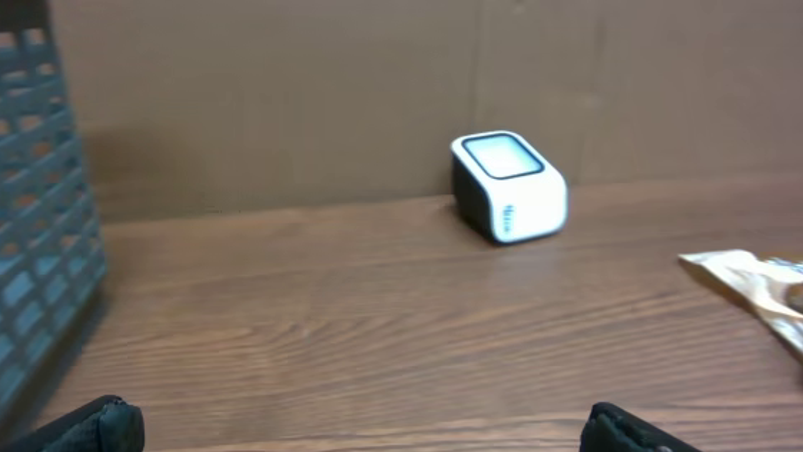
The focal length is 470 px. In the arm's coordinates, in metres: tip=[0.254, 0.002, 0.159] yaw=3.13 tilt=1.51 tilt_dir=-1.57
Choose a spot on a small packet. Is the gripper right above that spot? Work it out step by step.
Small packet: pixel (772, 279)
Where the gripper would land: below the picture
Gap right in the picture ≈ 0.315 m
Gap up in the picture ≈ 0.241 m
Picture right, in the arm's axes = (cos(yaw), sin(yaw)) = (cos(3.13), sin(3.13)) = (-1.000, 0.012)
Picture up, in the arm's axes = (-sin(yaw), cos(yaw)) = (-0.012, -1.000)
Move = gap right × picture right + gap up × picture up = 0.315 × (-1.000, 0.012) + 0.241 × (-0.012, -1.000) = (-0.318, -0.237) m
New position = tip + move = (0.254, 0.002) + (-0.318, -0.237) = (-0.064, -0.235) m
Length of the move = √((-0.318)² + (-0.237)²) = 0.397 m
Lined up (within 0.02 m)? 0.397 ≥ 0.02, so no
